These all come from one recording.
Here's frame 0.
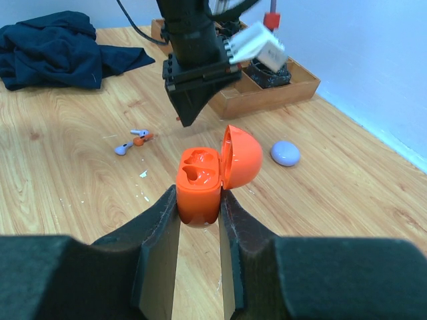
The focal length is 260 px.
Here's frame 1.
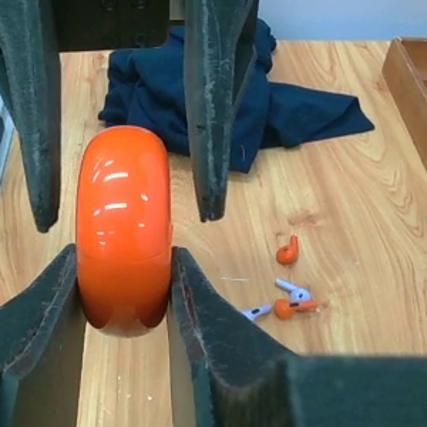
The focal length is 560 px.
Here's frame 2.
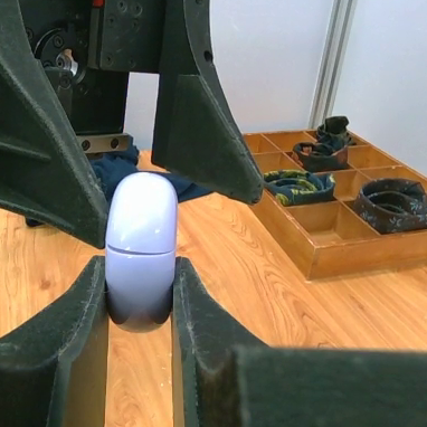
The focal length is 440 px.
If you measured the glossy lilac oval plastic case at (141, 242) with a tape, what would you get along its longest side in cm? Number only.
4.7

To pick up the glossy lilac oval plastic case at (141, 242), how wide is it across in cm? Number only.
1.9

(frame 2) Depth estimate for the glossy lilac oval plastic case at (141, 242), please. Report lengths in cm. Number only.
11.7

